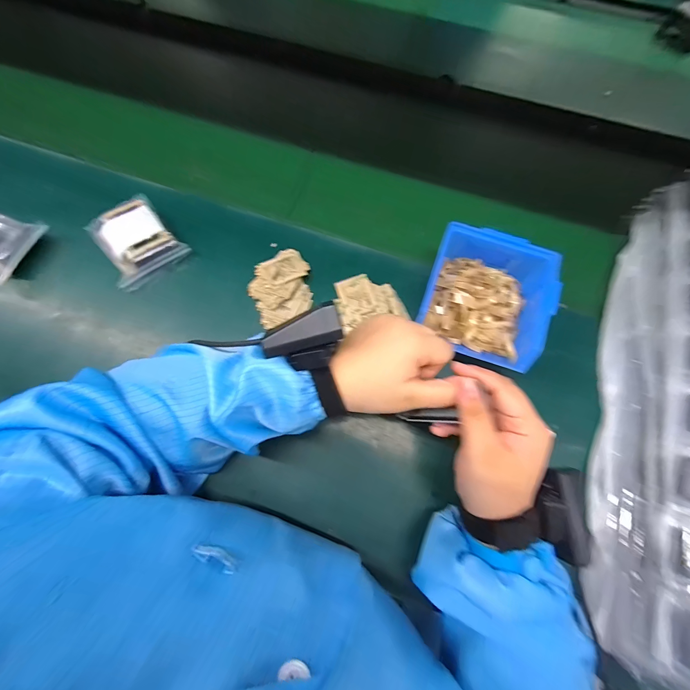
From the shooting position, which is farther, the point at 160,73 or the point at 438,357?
the point at 160,73

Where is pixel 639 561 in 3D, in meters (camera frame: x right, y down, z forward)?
(0.257, 0.189, 0.272)

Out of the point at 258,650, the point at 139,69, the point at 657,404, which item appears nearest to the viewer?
the point at 258,650

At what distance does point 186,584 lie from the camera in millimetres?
195

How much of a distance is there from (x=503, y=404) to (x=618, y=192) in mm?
627

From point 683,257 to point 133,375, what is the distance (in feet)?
1.855

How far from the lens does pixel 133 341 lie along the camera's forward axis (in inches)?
14.75

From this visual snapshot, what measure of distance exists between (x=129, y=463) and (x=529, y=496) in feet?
1.018

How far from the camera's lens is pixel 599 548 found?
0.978 ft

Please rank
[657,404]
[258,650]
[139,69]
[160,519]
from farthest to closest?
[139,69]
[657,404]
[160,519]
[258,650]

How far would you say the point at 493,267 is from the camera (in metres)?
0.370

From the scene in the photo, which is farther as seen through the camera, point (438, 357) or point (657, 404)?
point (657, 404)

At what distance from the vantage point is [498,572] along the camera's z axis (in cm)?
23.1

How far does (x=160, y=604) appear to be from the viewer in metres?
0.180

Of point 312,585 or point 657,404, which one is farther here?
point 657,404

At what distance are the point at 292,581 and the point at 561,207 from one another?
31.89 inches

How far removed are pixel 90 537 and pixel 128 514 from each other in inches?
1.00

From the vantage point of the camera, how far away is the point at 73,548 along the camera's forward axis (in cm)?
17.6

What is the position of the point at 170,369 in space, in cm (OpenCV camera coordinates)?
(-15.7, 2.2, 28.0)

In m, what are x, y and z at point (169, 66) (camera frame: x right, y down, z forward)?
(-0.450, -0.714, 0.799)

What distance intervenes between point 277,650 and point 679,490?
0.340 meters

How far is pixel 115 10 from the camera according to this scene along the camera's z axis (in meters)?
0.689

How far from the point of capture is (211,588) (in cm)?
20.1
